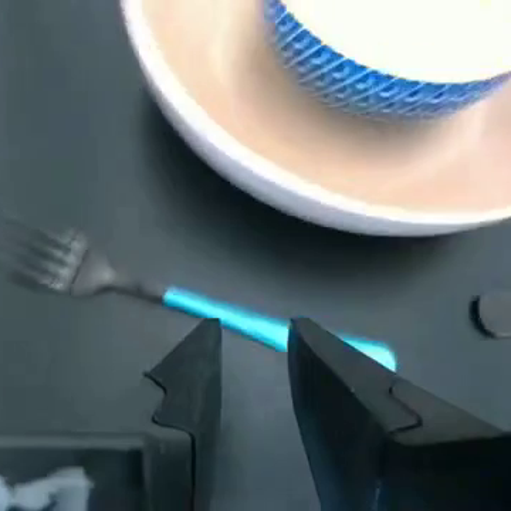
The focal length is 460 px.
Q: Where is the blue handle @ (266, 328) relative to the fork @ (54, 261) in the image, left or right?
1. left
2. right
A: 2.
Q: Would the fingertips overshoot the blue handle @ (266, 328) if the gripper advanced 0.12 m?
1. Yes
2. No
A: 1.
